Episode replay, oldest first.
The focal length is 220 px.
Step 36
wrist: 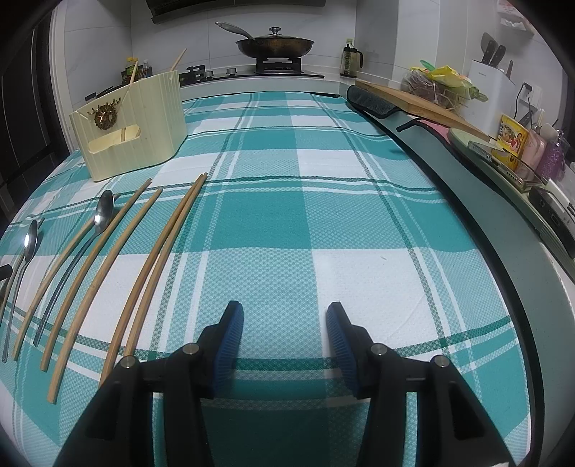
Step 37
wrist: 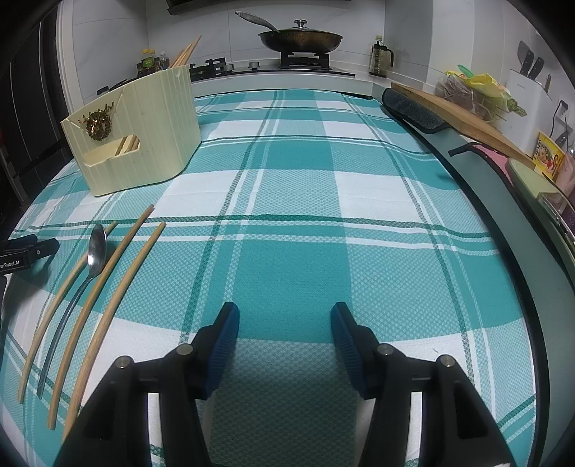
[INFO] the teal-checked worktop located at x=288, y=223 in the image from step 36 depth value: 0.17 metres.
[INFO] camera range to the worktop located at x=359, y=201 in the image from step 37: 0.18 metres.
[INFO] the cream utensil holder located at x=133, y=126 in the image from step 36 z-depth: 0.20 metres.
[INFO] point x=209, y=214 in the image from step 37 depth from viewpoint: 0.18 metres.
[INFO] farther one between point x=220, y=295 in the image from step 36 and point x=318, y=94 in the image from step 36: Point x=318, y=94 in the image from step 36.
